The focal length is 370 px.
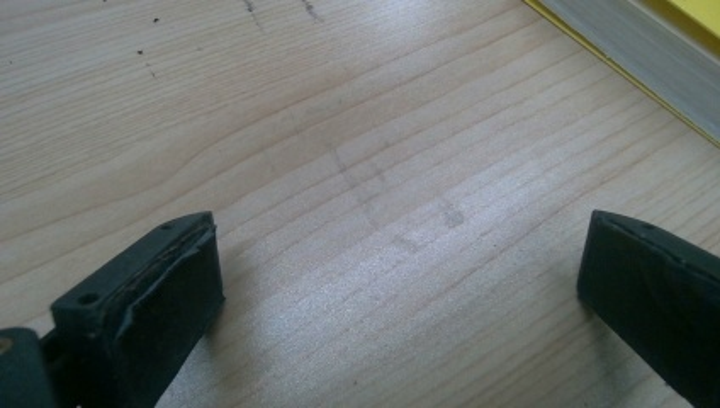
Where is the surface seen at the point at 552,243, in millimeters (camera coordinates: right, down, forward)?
(55, 11, 104)

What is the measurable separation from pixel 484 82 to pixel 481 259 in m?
0.07

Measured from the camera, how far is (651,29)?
11.7 cm

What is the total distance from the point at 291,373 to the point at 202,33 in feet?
0.41

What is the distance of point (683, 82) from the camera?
11.9 cm

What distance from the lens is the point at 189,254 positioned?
0.242ft

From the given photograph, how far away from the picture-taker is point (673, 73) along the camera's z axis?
0.394 ft

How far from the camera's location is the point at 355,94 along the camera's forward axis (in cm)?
12.7

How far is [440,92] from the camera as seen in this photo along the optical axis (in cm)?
12.7

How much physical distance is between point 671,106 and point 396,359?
0.13 metres

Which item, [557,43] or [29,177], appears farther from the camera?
[557,43]

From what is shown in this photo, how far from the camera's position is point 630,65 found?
12.9cm

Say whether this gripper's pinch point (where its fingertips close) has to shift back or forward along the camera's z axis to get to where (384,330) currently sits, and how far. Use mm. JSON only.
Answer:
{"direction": "back", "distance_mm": 19}

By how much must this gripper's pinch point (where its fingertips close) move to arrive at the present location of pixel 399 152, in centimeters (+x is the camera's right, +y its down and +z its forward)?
(0.3, -2.4, 0.4)

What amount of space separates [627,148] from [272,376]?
12.6 cm

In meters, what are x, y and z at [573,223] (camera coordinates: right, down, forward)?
(0.062, 0.006, 0.107)

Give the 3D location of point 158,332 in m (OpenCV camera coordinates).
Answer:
(-0.036, 0.023, 0.066)

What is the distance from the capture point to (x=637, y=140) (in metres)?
0.12

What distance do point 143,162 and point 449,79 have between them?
0.10m

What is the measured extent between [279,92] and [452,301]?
0.09m

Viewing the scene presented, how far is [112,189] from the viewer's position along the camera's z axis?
11.2 centimetres

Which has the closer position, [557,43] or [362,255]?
[362,255]

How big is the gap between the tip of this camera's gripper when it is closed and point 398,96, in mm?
47

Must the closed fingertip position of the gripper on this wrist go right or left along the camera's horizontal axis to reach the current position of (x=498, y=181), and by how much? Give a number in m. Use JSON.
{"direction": "right", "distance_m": 0.033}

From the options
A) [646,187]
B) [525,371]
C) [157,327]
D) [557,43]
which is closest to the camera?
[157,327]

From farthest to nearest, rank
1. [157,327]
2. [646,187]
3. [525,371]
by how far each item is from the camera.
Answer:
[646,187] → [525,371] → [157,327]

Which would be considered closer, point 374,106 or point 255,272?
point 255,272
